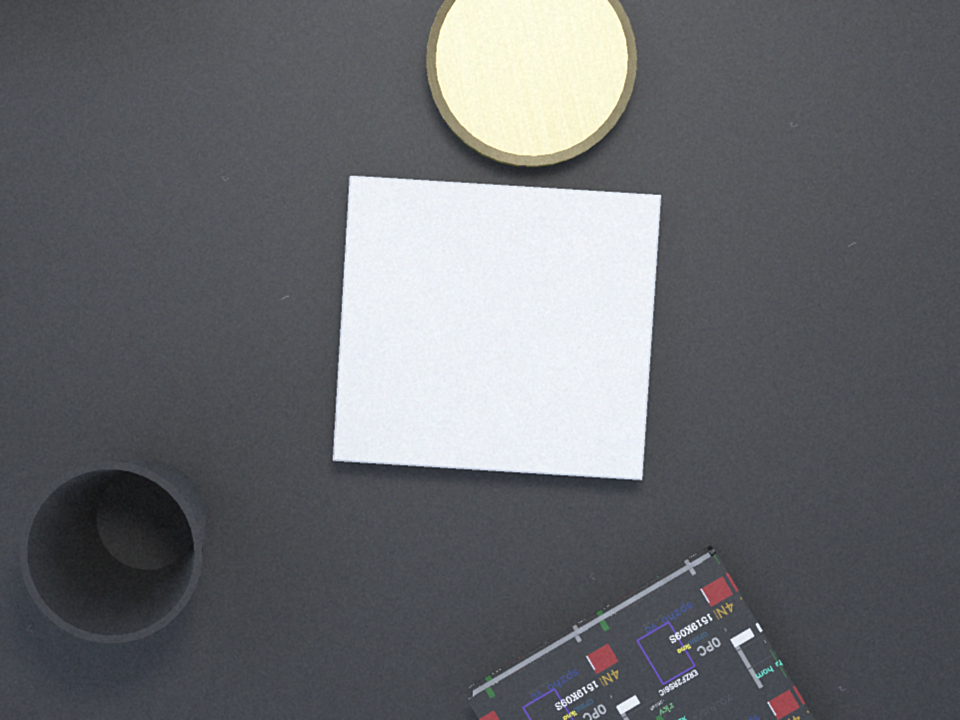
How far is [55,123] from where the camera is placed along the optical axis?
1.055m

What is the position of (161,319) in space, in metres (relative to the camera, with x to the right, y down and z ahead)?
(-0.133, -0.017, 1.060)

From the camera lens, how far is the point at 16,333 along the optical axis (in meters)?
1.060

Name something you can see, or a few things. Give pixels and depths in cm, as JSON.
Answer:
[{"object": "can", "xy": [531, 75], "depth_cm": 101.9}]

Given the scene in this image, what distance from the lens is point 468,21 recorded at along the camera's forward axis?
1.018 metres

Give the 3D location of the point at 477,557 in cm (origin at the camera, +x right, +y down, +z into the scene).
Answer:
(-0.1, 8.3, 106.5)

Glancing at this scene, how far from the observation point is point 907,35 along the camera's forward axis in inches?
41.45

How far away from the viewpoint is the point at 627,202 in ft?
3.370

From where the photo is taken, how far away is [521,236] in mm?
1028

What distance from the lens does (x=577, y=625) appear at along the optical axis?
3.497 ft

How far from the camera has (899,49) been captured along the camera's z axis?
1.053m

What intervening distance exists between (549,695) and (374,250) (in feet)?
0.644

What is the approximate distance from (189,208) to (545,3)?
17.2cm

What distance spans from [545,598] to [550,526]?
3.1 cm

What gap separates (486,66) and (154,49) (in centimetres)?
14.3
